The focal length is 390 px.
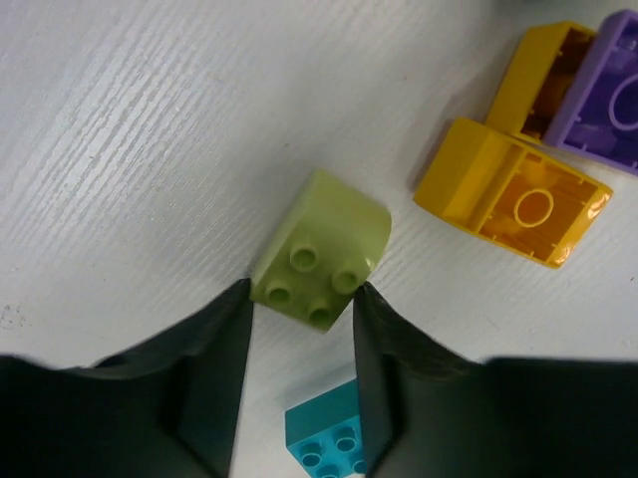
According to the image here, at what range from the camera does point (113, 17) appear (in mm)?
109

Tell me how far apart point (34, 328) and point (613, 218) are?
0.749 feet

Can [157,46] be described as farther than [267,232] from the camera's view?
No

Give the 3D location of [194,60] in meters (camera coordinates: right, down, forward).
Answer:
(-0.036, -0.055, 0.115)

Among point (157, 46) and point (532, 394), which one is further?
point (157, 46)

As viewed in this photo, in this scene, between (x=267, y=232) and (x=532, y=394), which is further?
(x=267, y=232)

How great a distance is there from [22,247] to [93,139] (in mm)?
48

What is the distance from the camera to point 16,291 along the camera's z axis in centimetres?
13.9

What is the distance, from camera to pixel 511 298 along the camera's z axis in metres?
0.163

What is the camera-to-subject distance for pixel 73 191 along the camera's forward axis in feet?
0.417

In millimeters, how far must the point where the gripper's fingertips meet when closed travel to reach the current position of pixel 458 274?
63

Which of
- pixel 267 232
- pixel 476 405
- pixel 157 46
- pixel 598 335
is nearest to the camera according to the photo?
pixel 476 405

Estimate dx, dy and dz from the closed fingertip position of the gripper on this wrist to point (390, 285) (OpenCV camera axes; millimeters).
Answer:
(35, -1, 5)

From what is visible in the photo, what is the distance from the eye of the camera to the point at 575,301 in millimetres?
167

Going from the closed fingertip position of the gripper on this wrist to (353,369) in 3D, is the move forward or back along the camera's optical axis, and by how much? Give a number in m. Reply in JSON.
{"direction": "back", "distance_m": 0.053}

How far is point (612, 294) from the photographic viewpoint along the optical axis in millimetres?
168

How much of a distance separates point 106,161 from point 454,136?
0.113m

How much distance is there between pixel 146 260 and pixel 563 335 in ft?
0.592

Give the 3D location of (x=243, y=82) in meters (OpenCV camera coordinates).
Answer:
(-0.022, -0.050, 0.119)

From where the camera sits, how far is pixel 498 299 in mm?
163

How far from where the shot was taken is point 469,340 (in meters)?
0.170

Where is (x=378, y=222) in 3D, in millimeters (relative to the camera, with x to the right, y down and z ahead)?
(21, -7, 128)

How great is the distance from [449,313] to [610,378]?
13.4 cm

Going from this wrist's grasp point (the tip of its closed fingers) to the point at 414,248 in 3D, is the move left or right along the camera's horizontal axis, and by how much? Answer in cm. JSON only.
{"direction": "right", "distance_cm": 4.3}

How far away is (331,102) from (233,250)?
6.1 cm

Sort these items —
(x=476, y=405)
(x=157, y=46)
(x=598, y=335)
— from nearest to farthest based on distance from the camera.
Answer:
(x=476, y=405) → (x=157, y=46) → (x=598, y=335)

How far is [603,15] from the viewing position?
122 mm
